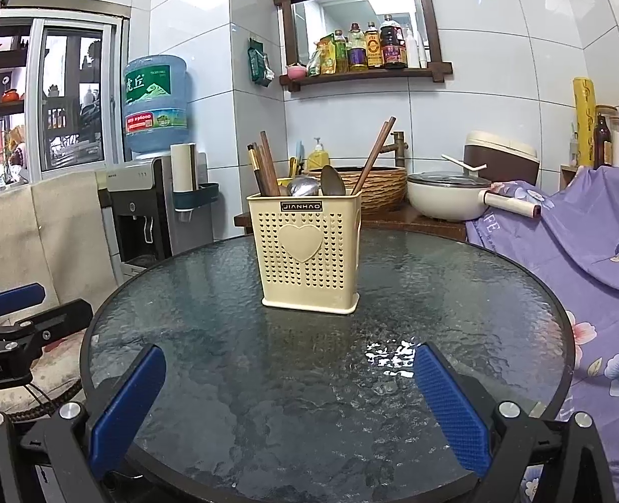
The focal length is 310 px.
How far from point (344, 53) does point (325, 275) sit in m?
1.16

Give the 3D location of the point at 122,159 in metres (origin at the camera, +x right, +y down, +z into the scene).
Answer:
(-0.829, -0.419, 1.154)

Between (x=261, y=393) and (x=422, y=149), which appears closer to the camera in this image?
(x=261, y=393)

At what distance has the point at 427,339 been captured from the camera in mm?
335

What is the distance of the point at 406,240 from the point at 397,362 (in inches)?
18.41

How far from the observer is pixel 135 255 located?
1.14 m

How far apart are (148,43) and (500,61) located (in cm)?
161.0

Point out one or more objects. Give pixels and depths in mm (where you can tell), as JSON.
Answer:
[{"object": "round glass table", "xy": [465, 293]}, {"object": "cream perforated utensil holder", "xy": [307, 255], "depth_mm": 394}]

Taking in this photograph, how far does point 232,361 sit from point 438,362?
0.27m

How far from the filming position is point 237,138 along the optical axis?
1.10 meters

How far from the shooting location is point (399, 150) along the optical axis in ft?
3.86

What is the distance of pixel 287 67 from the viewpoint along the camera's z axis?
4.131 ft

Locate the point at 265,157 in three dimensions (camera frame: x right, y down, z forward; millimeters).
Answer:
(-60, -131, 414)

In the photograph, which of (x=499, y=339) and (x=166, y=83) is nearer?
(x=499, y=339)

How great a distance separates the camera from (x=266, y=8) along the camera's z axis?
1.13 meters

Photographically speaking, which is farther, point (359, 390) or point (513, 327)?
point (513, 327)

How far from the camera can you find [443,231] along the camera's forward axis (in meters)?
0.84

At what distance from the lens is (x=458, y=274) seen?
0.51 m
